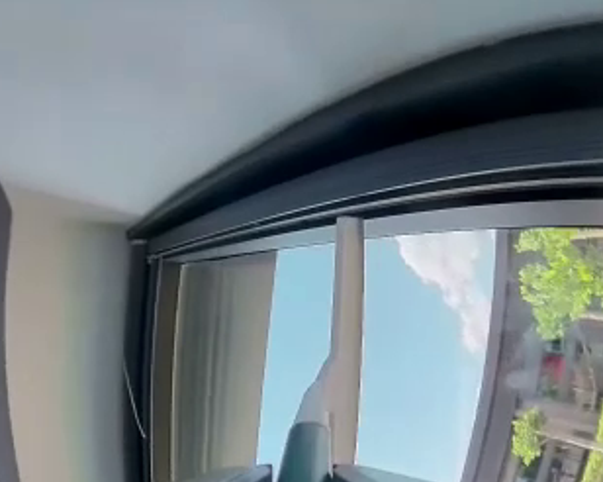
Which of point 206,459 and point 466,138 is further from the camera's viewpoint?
point 206,459

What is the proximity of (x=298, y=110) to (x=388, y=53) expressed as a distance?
71 millimetres

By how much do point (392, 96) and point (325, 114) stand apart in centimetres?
4.4

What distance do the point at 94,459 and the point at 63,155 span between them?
0.66 m

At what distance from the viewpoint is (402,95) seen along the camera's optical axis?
0.16m

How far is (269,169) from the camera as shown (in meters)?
0.25

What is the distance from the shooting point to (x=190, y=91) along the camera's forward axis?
0.18 metres

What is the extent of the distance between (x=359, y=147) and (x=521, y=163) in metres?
0.10

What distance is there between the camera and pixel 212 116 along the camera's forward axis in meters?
0.21

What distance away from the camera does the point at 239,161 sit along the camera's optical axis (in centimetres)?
26.0

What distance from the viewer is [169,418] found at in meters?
0.55

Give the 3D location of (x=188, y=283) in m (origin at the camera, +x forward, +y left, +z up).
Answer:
(0.644, 0.254, -0.087)

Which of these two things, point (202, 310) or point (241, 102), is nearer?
point (241, 102)

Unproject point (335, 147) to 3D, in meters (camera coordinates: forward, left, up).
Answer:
(0.202, -0.022, 0.063)

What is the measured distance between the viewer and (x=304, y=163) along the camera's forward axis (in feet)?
0.74

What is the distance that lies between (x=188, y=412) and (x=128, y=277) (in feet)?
1.14

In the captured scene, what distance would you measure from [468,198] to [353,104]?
0.09 metres

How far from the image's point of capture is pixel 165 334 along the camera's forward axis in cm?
56.7

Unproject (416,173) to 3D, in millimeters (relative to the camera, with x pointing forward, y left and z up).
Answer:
(164, -63, 40)

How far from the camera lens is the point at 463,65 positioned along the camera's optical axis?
0.13m

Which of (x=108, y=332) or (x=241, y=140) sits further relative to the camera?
(x=108, y=332)

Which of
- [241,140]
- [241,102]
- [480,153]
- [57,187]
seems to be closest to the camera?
[480,153]

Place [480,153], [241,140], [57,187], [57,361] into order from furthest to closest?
1. [57,361]
2. [57,187]
3. [241,140]
4. [480,153]
